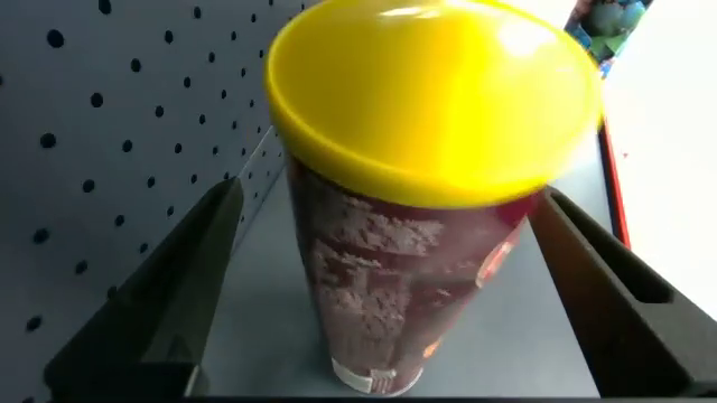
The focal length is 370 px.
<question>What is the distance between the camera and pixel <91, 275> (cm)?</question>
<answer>15.8</answer>
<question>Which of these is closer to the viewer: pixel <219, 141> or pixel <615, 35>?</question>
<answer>pixel <219, 141></answer>
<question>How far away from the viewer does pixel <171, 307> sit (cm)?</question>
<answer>7.7</answer>
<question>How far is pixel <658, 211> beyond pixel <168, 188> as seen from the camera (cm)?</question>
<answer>12.4</answer>
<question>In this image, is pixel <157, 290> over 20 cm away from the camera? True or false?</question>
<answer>false</answer>
